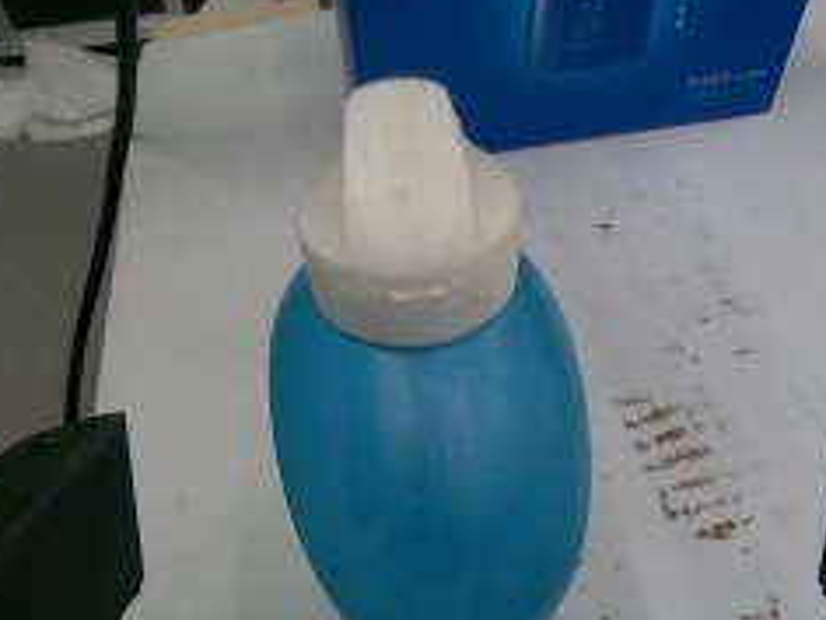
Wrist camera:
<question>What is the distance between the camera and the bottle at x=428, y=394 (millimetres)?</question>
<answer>That's 109 millimetres.</answer>
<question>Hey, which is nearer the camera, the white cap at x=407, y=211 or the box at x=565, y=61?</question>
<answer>The nearer one is the white cap.</answer>
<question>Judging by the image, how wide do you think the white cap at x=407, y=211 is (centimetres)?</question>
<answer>I'd estimate 3.2 centimetres.</answer>
